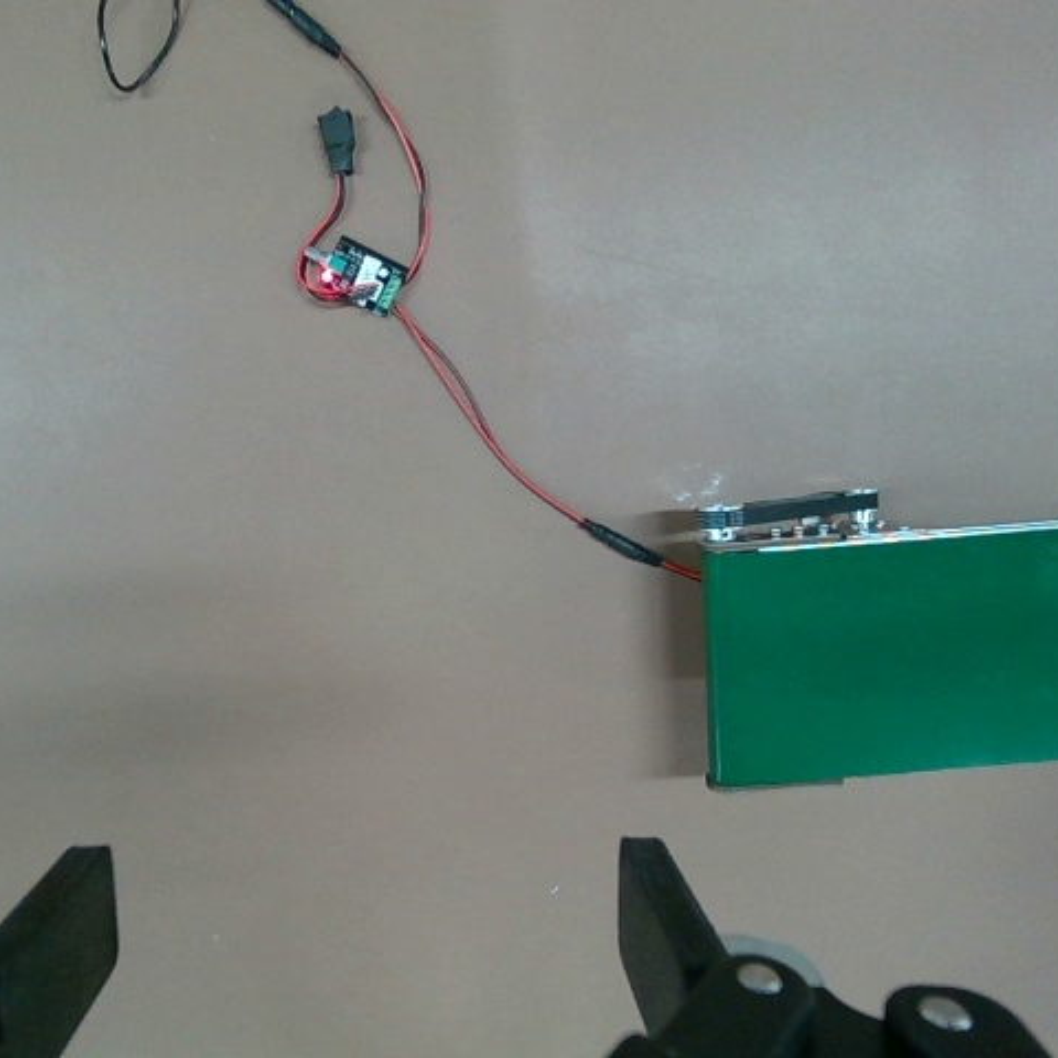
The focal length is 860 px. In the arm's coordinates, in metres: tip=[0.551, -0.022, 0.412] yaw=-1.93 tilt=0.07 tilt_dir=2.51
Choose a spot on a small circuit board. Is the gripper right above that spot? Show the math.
Small circuit board: pixel (366, 274)
Spot straight below the gripper: (421, 536)
Gap right in the picture ≈ -0.031 m
Gap up in the picture ≈ 0.172 m
Picture right, in the arm's axes = (cos(yaw), sin(yaw)) = (cos(-1.93), sin(-1.93)) = (-0.352, -0.936)
Picture up, in the arm's axes = (-sin(yaw), cos(yaw)) = (0.936, -0.352)
Move = gap right × picture right + gap up × picture up = -0.031 × (-0.352, -0.936) + 0.172 × (0.936, -0.352) = (0.172, -0.032) m
New position = tip + move = (0.551, -0.022) + (0.172, -0.032) = (0.723, -0.054) m
Distance to move = √(0.172² + (-0.032)²) = 0.175 m
Lined up (within 0.02 m)? 0.175 ≥ 0.02, so no
